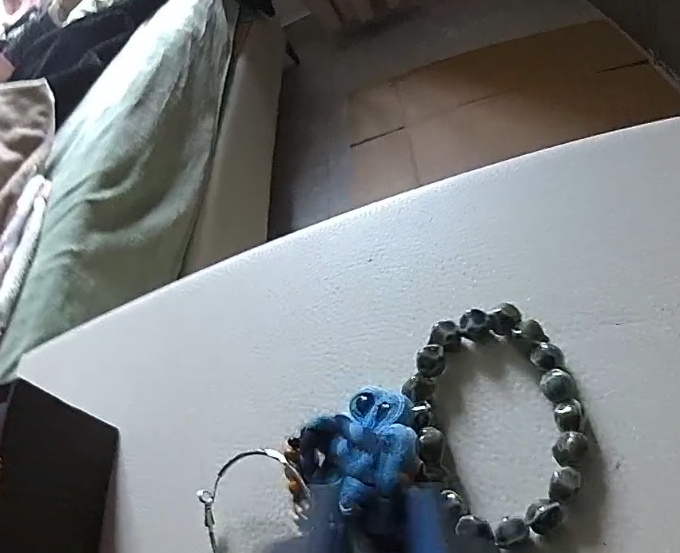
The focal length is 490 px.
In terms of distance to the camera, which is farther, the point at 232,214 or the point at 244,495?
the point at 232,214

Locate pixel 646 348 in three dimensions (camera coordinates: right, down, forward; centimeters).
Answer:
(8.8, 1.7, 12.1)

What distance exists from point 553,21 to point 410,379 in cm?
121.8

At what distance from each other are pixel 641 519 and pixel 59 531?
0.207 metres

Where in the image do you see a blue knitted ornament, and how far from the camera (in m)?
[372, 450], 0.125 m

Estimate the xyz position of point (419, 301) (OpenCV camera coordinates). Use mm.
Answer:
(27, 8, 168)

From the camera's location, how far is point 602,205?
0.155 m

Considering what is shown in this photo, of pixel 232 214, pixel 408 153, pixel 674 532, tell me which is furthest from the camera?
pixel 408 153

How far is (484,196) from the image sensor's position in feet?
0.595

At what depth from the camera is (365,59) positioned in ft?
4.127

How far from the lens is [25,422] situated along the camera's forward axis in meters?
0.159

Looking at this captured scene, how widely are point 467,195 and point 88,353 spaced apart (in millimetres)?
215

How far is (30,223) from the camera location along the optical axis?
0.445 metres

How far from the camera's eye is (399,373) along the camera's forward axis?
15.5cm

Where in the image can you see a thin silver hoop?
(232, 522)

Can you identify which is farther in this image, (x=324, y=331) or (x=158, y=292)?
(x=158, y=292)

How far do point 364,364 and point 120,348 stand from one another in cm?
14.4

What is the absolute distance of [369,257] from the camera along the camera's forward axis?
19.1cm

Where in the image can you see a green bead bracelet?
[564, 434]

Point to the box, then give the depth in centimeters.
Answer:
(45, 530), 15.1 centimeters

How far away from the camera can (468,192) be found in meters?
0.186
